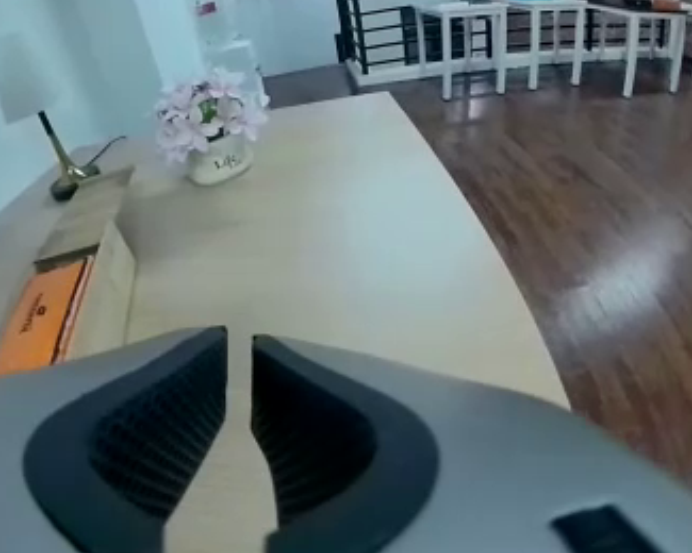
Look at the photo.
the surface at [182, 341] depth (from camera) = 9.5 cm
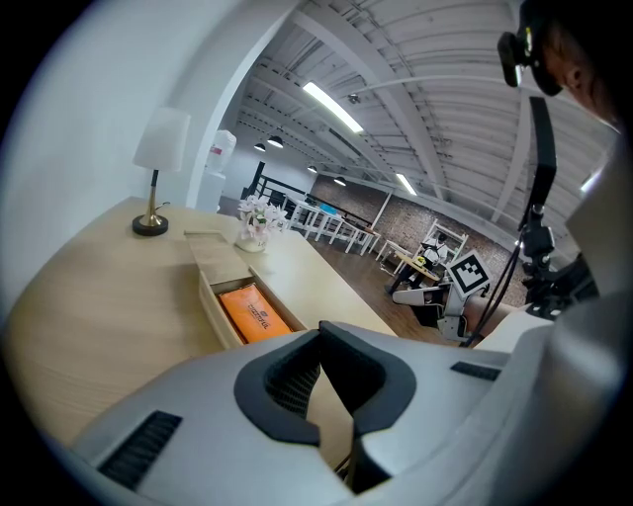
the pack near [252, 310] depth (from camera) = 23.0 cm
